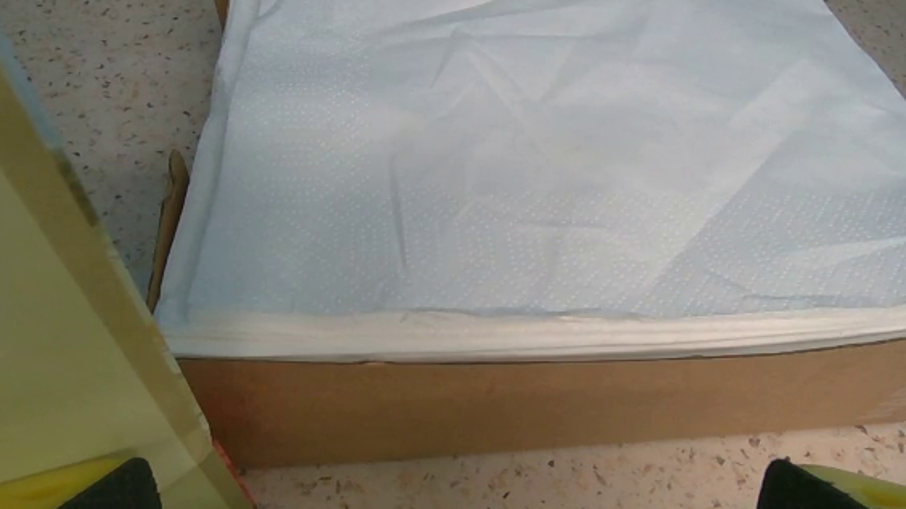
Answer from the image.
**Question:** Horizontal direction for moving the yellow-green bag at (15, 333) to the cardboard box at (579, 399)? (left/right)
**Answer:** right

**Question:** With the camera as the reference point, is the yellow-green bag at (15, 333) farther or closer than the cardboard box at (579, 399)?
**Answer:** closer

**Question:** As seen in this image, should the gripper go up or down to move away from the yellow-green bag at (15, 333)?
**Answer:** down

